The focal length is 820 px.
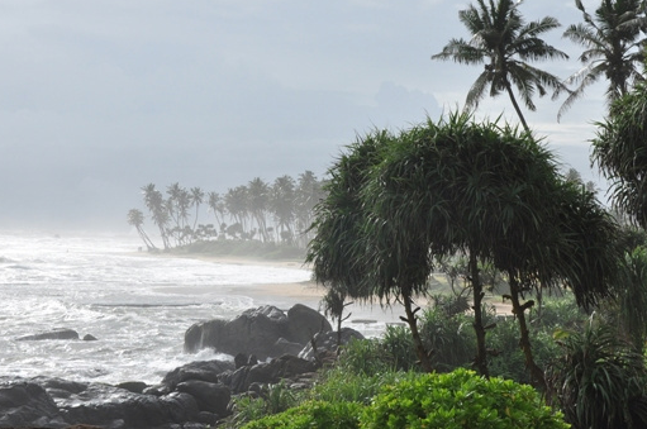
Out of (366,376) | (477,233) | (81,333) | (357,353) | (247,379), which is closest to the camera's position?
(477,233)

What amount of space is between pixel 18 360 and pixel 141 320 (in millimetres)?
13202

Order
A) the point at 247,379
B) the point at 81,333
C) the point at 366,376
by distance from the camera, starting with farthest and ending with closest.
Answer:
the point at 81,333, the point at 247,379, the point at 366,376

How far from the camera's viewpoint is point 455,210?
48.3ft

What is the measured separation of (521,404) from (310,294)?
193 ft

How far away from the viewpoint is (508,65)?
32.8 meters

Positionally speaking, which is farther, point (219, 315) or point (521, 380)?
point (219, 315)

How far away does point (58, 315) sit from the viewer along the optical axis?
156ft

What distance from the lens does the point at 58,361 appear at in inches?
1325

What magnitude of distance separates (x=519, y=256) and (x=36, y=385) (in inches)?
564

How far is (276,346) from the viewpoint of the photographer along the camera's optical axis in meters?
36.6

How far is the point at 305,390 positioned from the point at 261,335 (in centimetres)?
1579

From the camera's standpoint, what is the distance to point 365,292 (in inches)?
856

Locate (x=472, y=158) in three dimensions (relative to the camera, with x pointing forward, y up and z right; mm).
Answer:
(14936, 1015, 2726)

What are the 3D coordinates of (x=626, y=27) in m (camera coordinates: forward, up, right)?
(28.36, 6.49, 10.49)

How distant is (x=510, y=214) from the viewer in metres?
14.1

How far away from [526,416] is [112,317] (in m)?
41.7

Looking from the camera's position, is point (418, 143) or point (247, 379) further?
point (247, 379)

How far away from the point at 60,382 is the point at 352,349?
8.73 metres

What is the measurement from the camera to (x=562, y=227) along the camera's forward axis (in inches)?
639

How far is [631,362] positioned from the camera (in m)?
12.3

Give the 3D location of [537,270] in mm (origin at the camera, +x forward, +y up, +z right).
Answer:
(16004, -1092, 4188)
